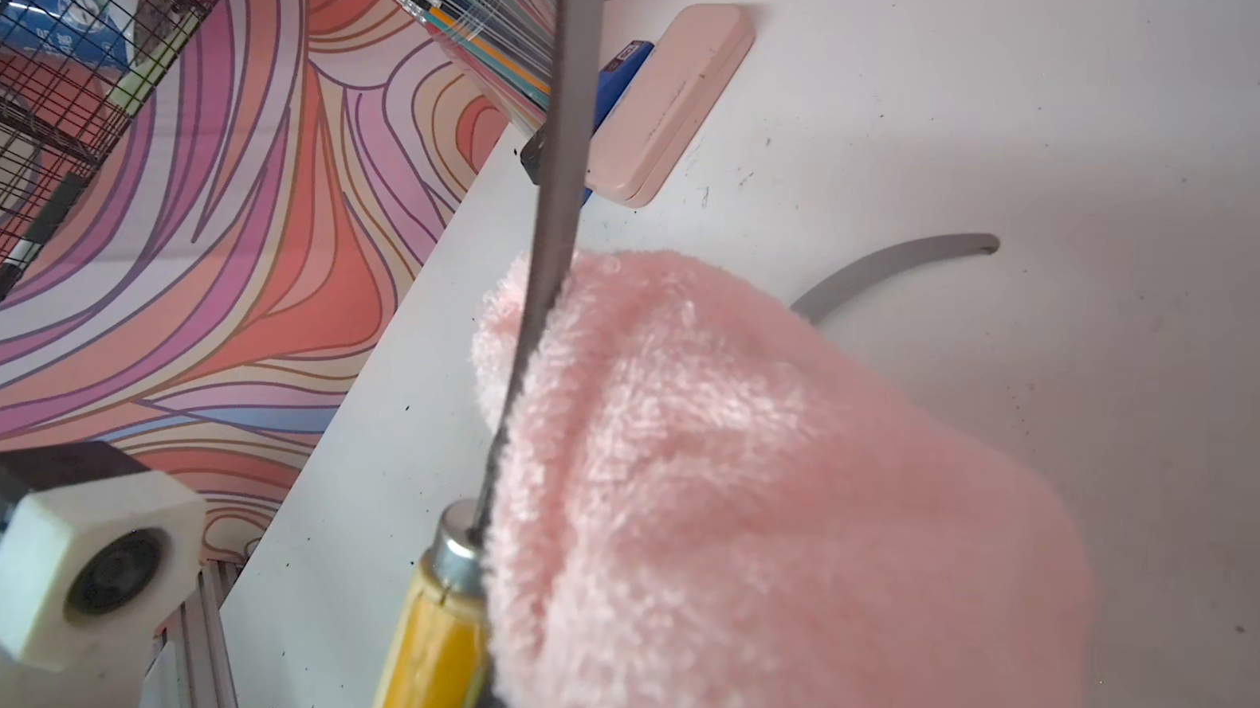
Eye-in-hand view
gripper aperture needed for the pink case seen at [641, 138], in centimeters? About 6.5 centimeters, judging by the image.
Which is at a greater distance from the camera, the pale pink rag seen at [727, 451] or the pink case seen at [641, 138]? The pink case.
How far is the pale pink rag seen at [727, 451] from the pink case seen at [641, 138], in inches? I'd say 14.1 inches.
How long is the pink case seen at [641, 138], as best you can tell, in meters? Looks like 0.168 meters.
